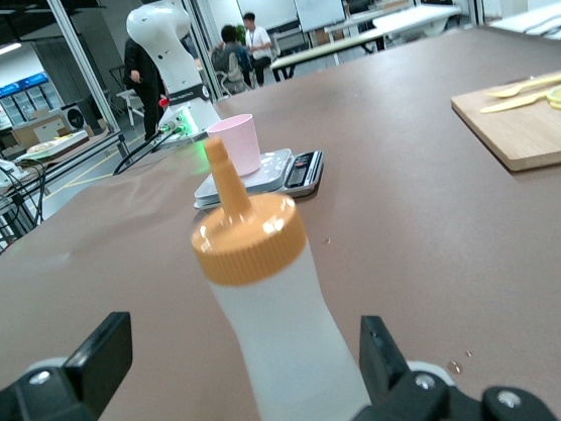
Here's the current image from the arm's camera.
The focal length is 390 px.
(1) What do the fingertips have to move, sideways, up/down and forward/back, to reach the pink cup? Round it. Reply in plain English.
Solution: The arm brings its fingertips to the pink cup by translating the gripper 4 cm to the left, 8 cm up and 43 cm forward.
